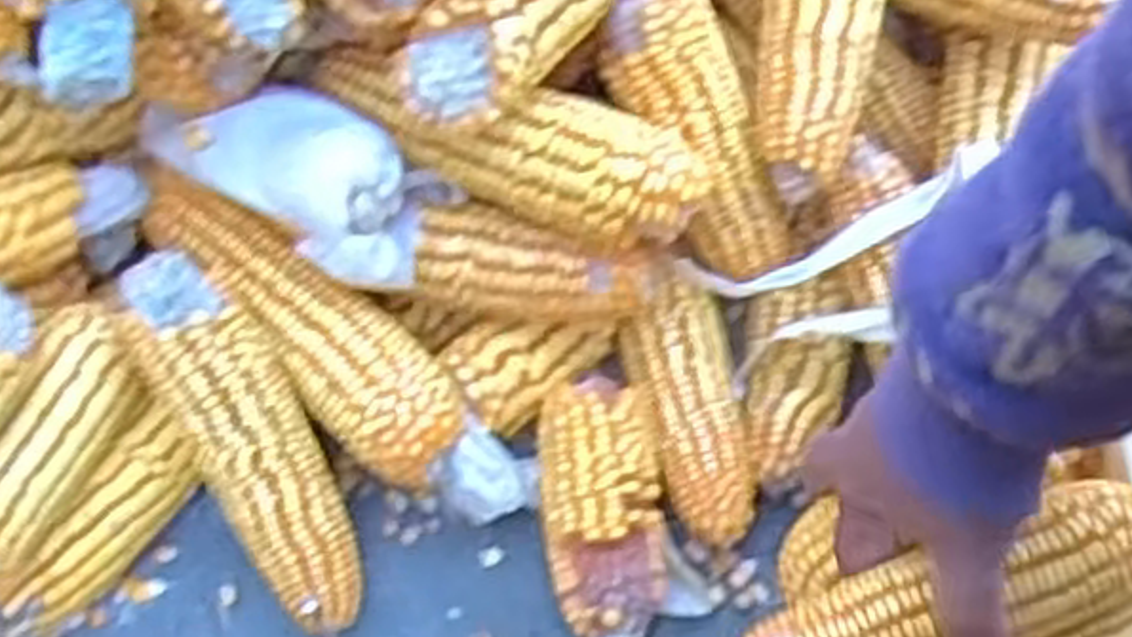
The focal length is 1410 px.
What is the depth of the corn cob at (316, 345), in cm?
60.1
